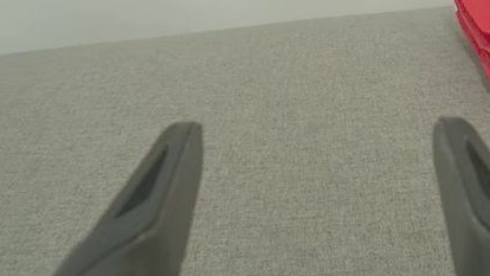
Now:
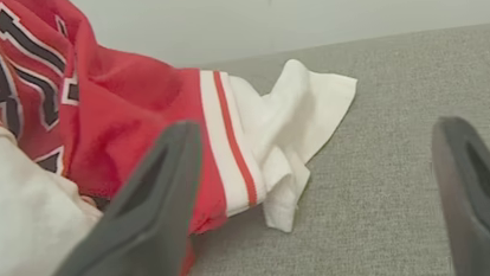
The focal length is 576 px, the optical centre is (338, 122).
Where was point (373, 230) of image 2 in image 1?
[251, 183]
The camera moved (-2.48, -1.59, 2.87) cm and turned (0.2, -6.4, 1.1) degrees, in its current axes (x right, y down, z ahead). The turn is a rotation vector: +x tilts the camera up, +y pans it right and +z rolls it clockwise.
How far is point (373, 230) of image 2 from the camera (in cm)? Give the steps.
Same point in image 1: (251, 183)
Lens distortion: small
Corrected for the turn = (251, 183) rotated by (-0.2, 6.4, -1.1) degrees = (317, 185)
Parallax in x = 317 - 373 = -56 px
Pixels from centre = 317 - 338 = -21 px
Depth = (focal length * move right - pixels from centre * move ahead) / parallax = (576 * (-2.48) - (-21) * 2.87) / (-56) = (-1428.48 - (-60.27)) / (-56) = -1368.21 / (-56) = 24.4 cm
